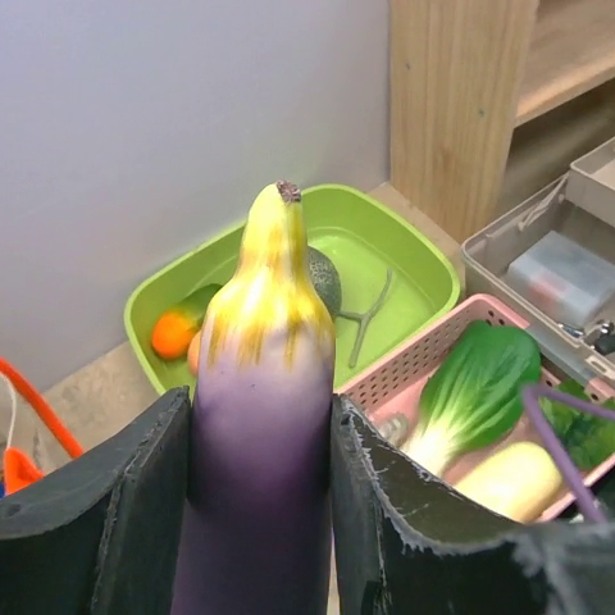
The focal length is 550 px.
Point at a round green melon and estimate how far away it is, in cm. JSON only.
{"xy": [324, 265], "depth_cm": 62.6}
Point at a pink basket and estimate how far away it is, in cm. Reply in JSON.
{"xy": [385, 387], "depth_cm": 59.7}
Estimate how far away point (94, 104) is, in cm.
51.5
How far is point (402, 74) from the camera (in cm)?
68.6
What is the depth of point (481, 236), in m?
0.618
